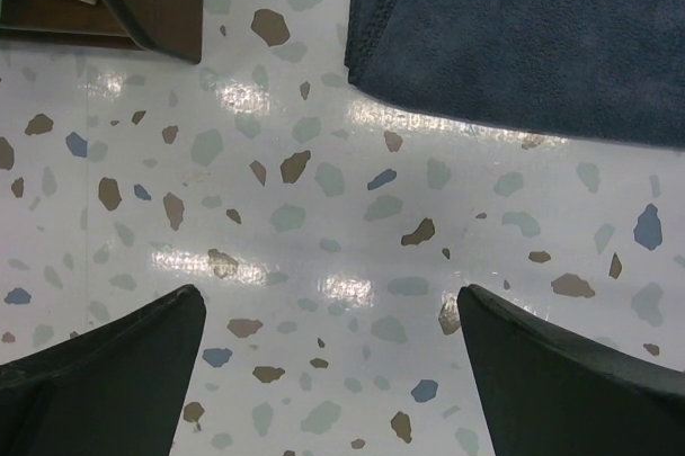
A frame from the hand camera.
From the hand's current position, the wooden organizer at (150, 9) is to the left.
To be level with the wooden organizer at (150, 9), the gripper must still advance 11 cm.
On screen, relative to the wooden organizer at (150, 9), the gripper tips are lower.
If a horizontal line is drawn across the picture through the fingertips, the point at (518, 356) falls below it.
